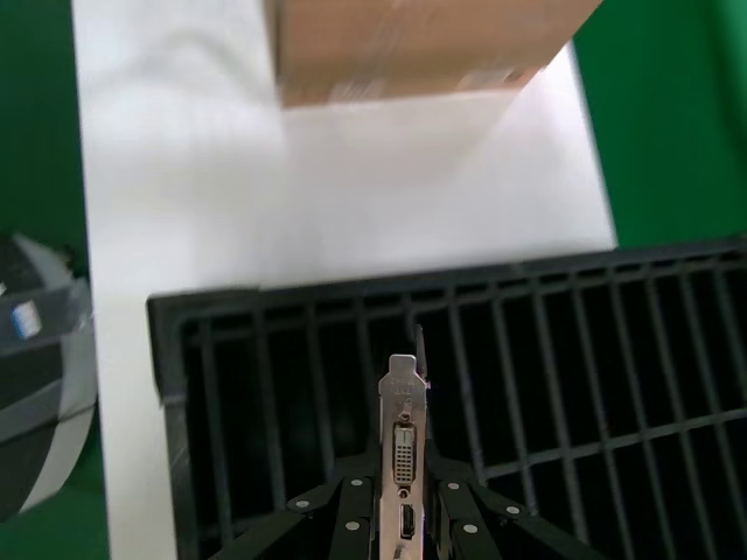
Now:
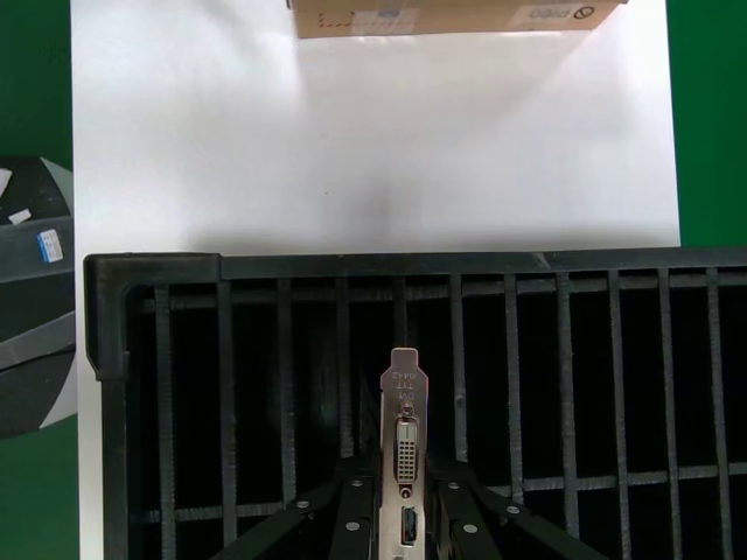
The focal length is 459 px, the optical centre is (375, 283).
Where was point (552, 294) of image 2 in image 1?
[527, 297]
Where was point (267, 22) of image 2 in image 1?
[256, 97]
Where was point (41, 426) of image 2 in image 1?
[21, 509]
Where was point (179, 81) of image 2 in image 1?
[182, 150]
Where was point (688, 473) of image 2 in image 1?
[656, 432]
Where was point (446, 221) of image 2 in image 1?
[425, 251]
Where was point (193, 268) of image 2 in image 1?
[236, 300]
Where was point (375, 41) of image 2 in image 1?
[349, 107]
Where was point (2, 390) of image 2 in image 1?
out of view
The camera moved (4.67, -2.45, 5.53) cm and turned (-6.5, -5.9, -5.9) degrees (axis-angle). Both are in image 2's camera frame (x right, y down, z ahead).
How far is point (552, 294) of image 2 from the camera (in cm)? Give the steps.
Same point in image 1: (527, 297)
Lens distortion: small
With the camera's turn undone = (527, 297) rotated by (6.5, 5.9, 5.9) degrees = (582, 263)
Disparity in y = 263 − 294 = -31 px
Pixels from centre = 263 − 283 = -20 px
Depth = (focal length × move down − pixels from centre × move ahead) ÷ disparity = (459 × (-2.45) − (-20) × 5.53) ÷ (-31) = (-1124.55 − (-110.6)) ÷ (-31) = -1013.95 ÷ (-31) = 32.7 cm
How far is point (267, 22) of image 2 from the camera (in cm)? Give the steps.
Same point in image 1: (256, 97)
Lens distortion: small
With the camera's turn undone = (256, 97) rotated by (6.5, 5.9, 5.9) degrees = (323, 28)
Disparity in x = 323 − 267 = 56 px
Pixels from centre = 323 − 375 = -52 px
Depth = (focal length × move right − pixels from centre × move ahead) ÷ disparity = (459 × 4.67 − (-52) × 5.53) ÷ 56 = (2143.53 − (-287.56)) ÷ 56 = 2431.09 ÷ 56 = 43.4 cm
